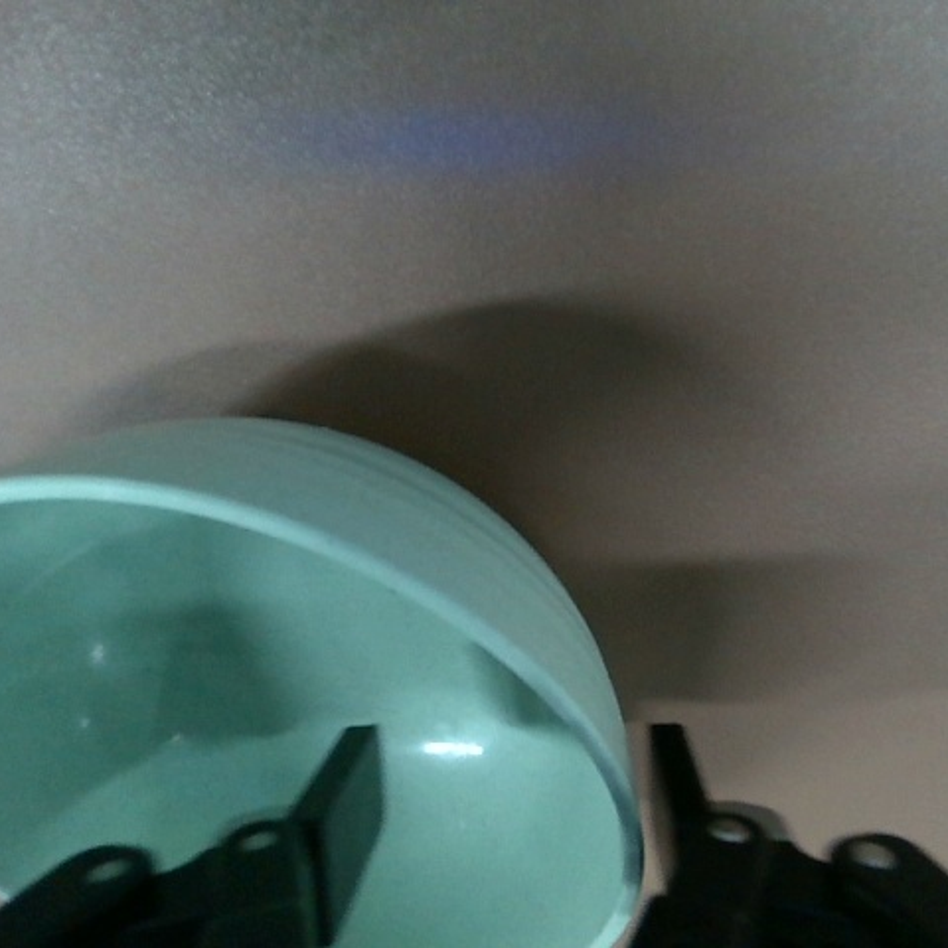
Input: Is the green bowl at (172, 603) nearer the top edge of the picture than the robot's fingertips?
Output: Yes.
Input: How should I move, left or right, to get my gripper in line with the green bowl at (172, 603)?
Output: Going by the photo, left.
